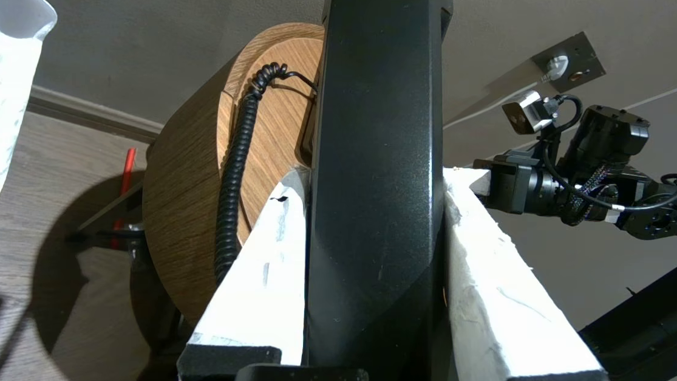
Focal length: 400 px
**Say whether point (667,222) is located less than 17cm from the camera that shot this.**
no

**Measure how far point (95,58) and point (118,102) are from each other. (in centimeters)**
13.1

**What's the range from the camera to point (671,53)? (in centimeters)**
73.5

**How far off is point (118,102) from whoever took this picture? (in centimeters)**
74.8

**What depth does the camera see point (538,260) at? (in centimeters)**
96.0

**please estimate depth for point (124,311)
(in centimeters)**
75.9

